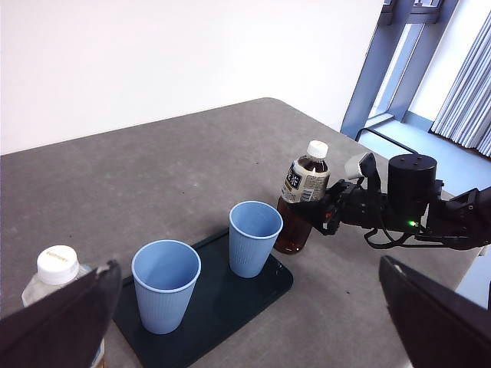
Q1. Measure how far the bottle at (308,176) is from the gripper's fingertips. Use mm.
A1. 431 mm

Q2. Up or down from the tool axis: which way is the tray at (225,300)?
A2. Down

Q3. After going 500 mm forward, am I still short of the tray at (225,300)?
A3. No

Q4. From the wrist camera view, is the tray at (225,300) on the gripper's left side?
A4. Yes

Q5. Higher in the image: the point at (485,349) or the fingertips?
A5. The fingertips

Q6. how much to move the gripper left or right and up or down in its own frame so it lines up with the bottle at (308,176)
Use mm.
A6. Right 87 mm and down 108 mm

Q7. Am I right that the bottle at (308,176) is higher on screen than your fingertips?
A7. Yes

